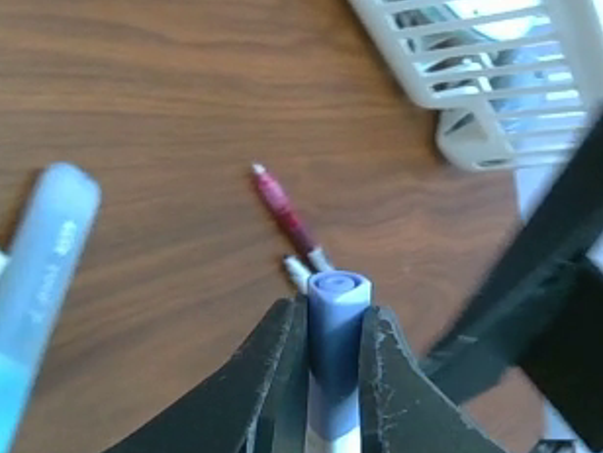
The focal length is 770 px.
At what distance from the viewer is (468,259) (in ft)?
2.067

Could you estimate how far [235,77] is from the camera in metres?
0.390

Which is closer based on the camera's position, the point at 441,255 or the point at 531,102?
the point at 531,102

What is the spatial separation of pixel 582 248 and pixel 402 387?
0.128 meters

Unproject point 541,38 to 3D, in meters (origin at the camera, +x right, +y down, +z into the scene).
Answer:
(0.145, -0.114, 0.447)

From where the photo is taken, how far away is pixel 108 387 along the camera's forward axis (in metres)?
0.306

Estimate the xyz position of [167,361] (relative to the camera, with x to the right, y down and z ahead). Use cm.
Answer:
(-5.6, 5.7, 33.4)

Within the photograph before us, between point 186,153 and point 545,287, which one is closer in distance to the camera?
point 545,287

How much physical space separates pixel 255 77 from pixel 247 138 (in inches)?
1.38

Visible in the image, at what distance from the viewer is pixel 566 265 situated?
21.0 cm

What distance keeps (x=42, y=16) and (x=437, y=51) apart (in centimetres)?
27.5

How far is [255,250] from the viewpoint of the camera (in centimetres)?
39.1

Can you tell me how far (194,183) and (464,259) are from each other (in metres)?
0.328

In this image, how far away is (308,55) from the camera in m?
0.451

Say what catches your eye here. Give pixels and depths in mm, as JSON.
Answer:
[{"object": "light-blue marker", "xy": [12, 306], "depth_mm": 257}]

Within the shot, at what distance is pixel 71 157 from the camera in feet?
0.988

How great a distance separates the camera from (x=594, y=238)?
206 millimetres
